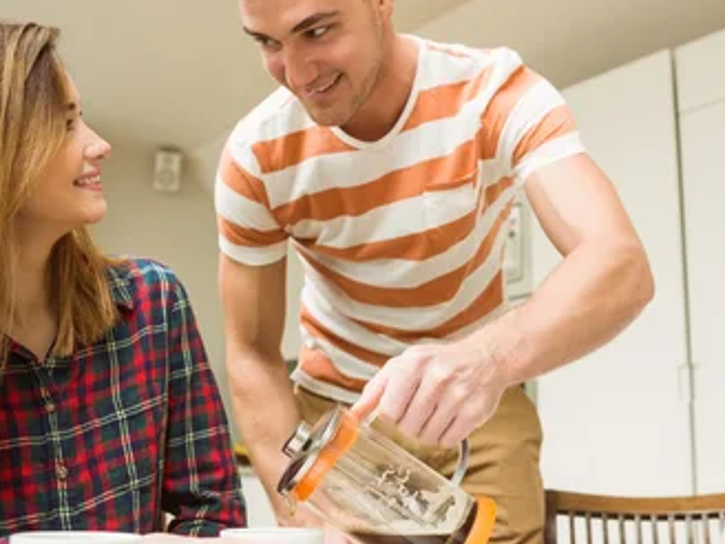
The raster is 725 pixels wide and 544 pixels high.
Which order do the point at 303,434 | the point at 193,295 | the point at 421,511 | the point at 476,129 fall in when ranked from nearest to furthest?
the point at 303,434 < the point at 421,511 < the point at 476,129 < the point at 193,295

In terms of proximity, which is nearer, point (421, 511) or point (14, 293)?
point (421, 511)

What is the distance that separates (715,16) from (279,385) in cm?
183

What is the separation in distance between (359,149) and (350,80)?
11 cm

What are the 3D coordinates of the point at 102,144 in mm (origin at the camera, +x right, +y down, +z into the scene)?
(-292, -144, 1068)

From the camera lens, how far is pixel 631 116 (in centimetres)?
254

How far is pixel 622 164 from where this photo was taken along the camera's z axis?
8.36 ft

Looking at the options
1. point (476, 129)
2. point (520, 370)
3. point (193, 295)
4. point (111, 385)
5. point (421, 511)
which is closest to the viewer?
point (421, 511)

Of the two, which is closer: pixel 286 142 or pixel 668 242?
pixel 286 142

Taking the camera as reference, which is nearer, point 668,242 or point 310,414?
point 310,414

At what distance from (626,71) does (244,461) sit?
1.94 metres

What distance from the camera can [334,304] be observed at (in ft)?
4.54

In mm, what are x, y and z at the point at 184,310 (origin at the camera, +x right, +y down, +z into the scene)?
(-213, 47, 1135)

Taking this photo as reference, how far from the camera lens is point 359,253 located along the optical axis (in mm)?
1296

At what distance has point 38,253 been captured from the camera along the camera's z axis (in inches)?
41.2

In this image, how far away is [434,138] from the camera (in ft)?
4.09

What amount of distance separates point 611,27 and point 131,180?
94.6 inches

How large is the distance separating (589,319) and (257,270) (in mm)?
591

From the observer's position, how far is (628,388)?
243cm

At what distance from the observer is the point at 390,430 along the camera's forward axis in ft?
3.57

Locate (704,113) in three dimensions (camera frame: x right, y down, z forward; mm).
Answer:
(900, -417, 2356)

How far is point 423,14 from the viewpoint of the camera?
292 cm

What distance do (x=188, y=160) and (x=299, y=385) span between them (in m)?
2.97
